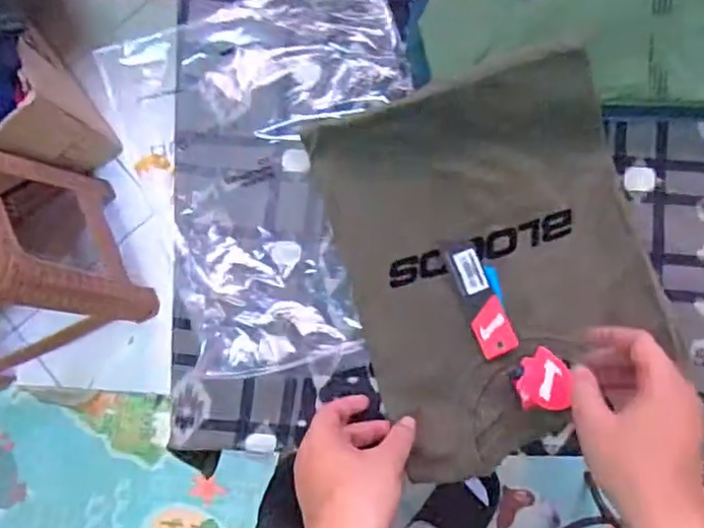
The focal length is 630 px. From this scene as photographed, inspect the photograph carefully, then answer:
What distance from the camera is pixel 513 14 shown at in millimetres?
584

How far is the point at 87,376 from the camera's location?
142.2 cm

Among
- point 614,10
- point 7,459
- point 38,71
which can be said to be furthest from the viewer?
point 7,459

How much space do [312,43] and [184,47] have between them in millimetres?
132

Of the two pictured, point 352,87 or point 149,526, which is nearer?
point 352,87

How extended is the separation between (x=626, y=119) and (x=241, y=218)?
0.398 metres

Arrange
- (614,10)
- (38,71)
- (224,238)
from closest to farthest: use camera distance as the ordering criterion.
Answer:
1. (614,10)
2. (224,238)
3. (38,71)

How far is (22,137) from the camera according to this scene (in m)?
1.214

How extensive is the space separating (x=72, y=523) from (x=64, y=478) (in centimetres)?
9.6

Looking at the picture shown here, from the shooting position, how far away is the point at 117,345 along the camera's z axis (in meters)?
1.423

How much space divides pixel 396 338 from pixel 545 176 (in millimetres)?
211

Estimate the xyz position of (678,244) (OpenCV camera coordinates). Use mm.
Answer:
(319, -19, 600)

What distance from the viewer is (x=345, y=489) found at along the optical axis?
474 mm

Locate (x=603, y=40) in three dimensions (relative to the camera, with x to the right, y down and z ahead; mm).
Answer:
(233, -207, 572)

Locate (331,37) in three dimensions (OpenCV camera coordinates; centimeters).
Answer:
(-2.1, -23.6, 66.0)

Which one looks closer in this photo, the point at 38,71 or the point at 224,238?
the point at 224,238

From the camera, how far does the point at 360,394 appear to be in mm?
615

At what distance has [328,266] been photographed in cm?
63.3

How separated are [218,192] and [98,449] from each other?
98.4cm

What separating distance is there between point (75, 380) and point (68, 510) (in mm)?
275

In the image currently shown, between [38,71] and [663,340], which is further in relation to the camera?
[38,71]

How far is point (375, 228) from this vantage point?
61.8 centimetres

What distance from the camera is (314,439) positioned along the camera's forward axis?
20.66 inches
